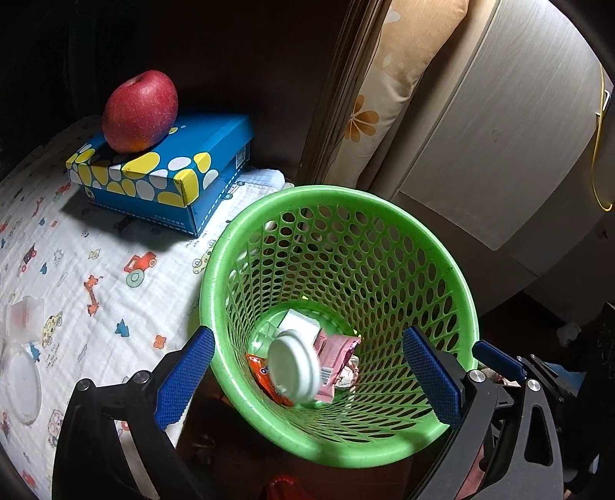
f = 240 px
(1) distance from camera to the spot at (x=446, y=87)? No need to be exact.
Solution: 33 cm
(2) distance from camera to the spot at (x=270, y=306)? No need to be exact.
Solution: 38 cm
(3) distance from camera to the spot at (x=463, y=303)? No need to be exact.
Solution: 22 cm
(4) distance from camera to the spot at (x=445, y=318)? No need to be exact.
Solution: 24 cm
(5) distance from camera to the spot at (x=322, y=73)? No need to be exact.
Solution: 20 cm
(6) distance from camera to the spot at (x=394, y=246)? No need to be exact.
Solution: 29 cm
